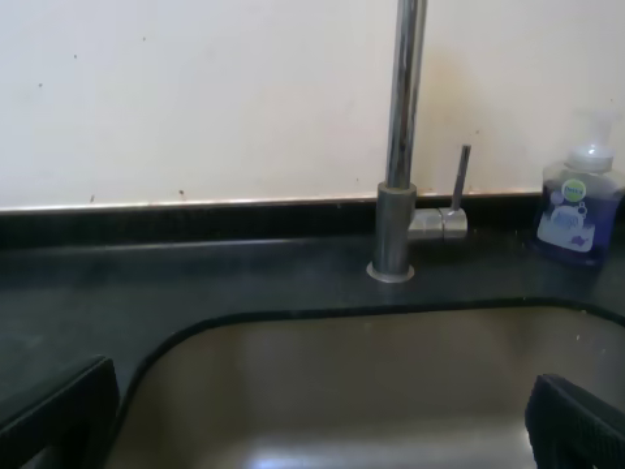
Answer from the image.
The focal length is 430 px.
Operator: Could you estimate how far the surface at (371, 33) is from the camera?
Robot: About 16.9 in.
Operator: Locate the faucet with one point.
Robot: (400, 130)
Operator: At which pixel can you see the soap bottle, and how far away, in inches?
Robot: (578, 207), 17.4 in
